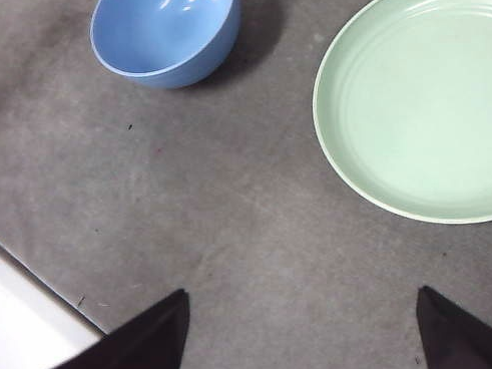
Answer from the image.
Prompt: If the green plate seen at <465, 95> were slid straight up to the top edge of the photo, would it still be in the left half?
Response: No.

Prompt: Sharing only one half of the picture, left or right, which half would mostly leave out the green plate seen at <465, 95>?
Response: Left.

